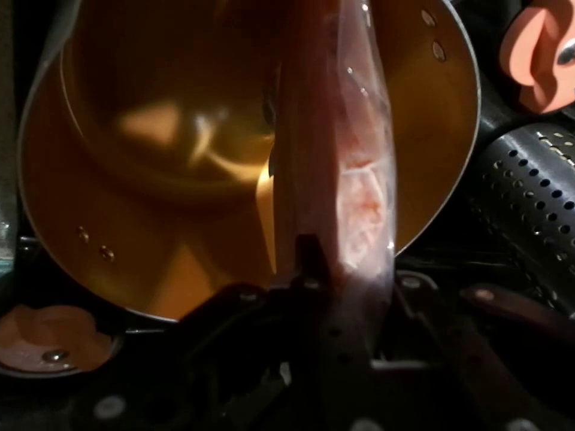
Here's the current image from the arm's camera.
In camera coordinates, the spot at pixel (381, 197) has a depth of 13.5cm.
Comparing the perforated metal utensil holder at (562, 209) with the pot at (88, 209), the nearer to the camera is the pot.
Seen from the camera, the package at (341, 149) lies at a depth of 13.7cm.
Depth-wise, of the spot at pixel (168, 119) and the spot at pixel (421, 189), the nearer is the spot at pixel (421, 189).
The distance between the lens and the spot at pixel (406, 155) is 29.5cm.
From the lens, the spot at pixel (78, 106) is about 27.9cm away.
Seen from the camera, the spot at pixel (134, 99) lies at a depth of 30.6cm.
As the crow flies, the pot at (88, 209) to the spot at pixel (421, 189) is 20.7cm.
